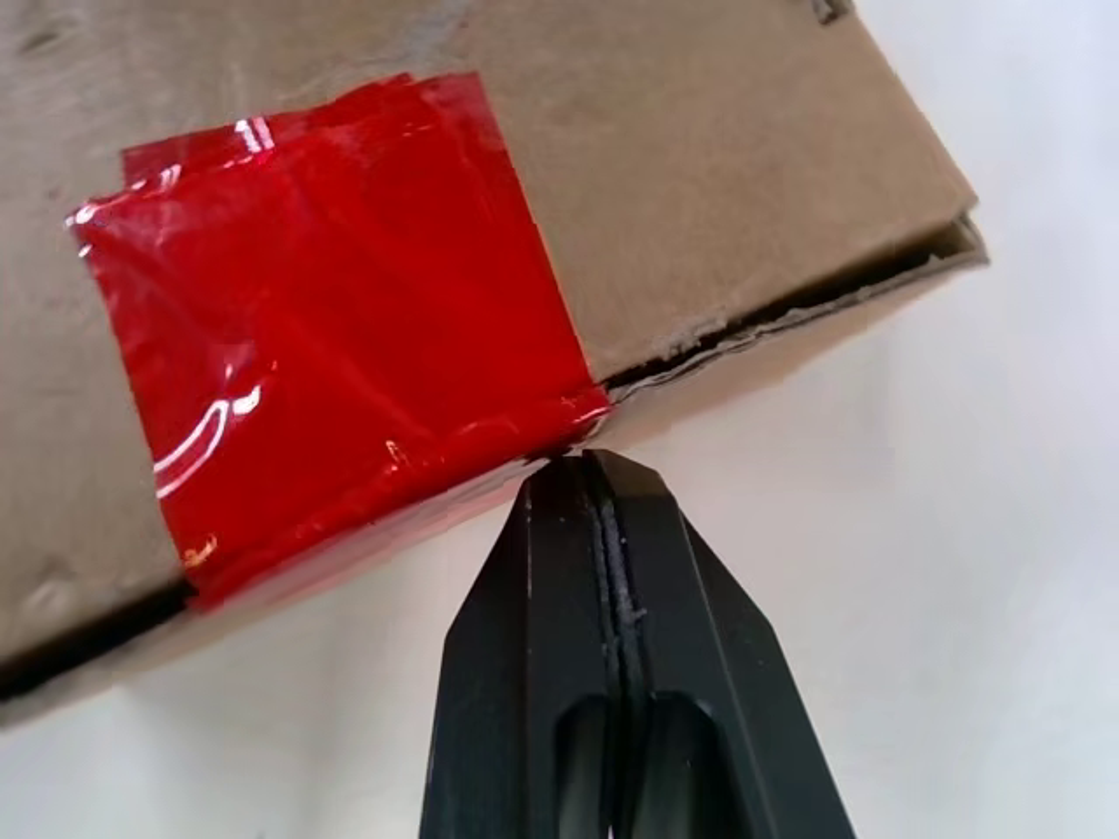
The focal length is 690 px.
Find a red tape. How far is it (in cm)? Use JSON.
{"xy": [347, 339], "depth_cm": 7.1}
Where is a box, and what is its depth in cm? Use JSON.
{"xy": [743, 191], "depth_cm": 8.5}
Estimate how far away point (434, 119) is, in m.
0.08
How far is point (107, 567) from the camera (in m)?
0.07
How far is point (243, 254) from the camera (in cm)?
7.5
